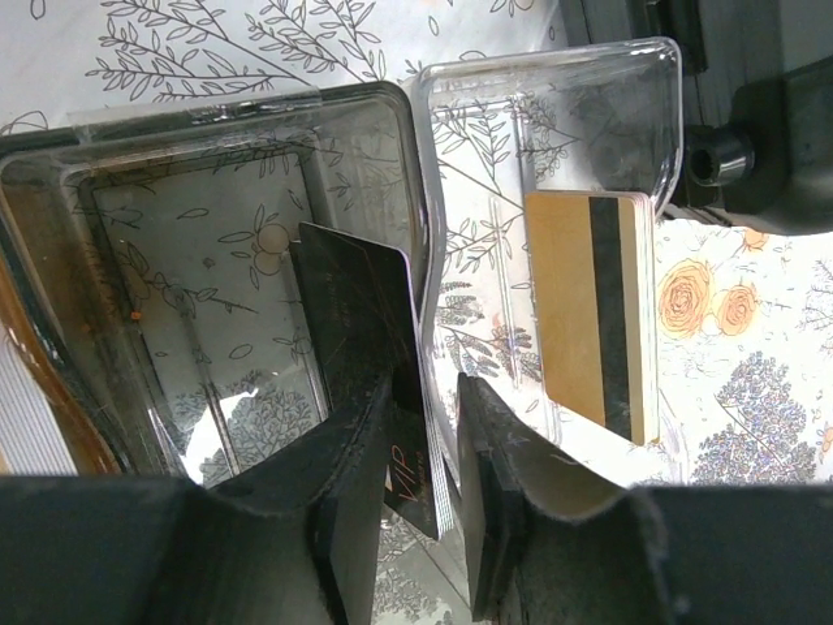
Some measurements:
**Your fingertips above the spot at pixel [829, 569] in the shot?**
yes

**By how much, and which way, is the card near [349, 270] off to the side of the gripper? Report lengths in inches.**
0.7 to the left

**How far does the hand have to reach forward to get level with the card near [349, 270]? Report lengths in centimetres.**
1.4

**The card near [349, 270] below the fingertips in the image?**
no

